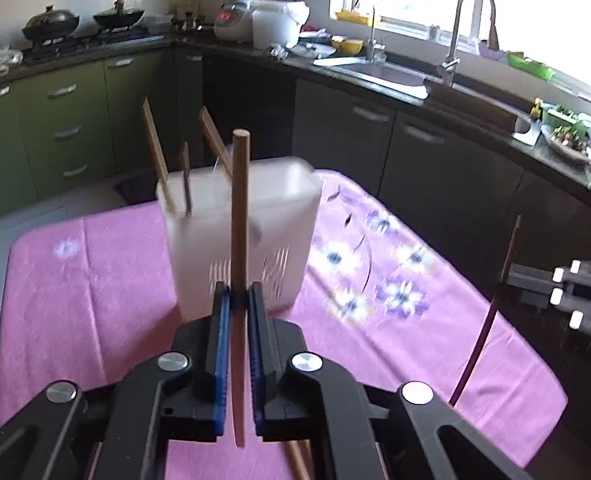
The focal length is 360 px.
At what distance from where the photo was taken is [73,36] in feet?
4.92

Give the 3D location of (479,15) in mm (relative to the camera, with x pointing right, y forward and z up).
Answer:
(823, 1123, 891)

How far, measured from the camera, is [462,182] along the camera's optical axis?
0.90 metres

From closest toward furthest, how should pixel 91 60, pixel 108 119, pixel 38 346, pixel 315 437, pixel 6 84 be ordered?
pixel 315 437 → pixel 38 346 → pixel 6 84 → pixel 91 60 → pixel 108 119

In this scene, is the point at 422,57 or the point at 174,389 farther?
the point at 422,57

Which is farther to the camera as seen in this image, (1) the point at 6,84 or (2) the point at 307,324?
(1) the point at 6,84

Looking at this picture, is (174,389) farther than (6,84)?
No

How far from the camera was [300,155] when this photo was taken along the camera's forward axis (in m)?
1.32

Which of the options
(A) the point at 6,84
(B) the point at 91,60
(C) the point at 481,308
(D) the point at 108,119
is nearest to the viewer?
(C) the point at 481,308

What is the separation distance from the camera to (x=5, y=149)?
1218 millimetres

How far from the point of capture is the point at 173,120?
1.86 metres

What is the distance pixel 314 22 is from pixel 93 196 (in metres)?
1.54

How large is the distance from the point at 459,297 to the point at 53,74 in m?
1.74

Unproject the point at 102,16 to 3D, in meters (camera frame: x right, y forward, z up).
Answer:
(-0.994, 1.413, 1.194)

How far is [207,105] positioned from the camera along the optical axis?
1.60m

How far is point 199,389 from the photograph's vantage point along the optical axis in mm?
75

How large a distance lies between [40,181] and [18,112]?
0.40 m

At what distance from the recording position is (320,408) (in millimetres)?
71

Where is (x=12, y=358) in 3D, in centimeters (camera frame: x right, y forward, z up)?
(-29.9, 28.1, -14.1)

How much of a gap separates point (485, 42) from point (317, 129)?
782 millimetres

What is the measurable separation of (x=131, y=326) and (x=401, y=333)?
30.8cm

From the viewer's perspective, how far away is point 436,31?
1.26 metres

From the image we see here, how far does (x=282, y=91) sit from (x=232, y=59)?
0.33 m
